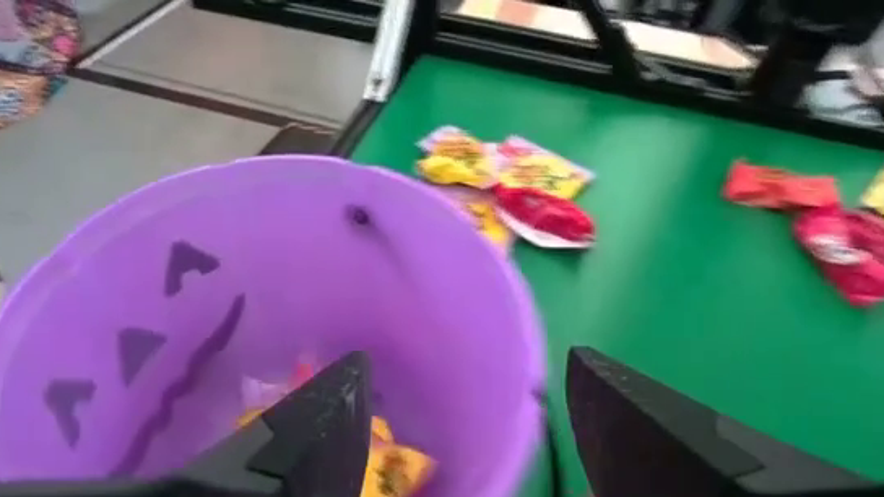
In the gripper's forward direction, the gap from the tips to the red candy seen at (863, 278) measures 24.8 centimetres.
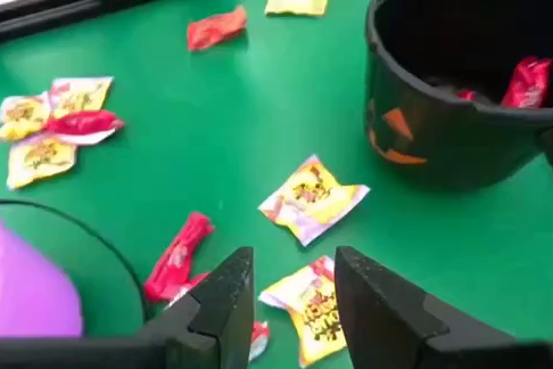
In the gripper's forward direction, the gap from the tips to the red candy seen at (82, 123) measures 32.5 centimetres.
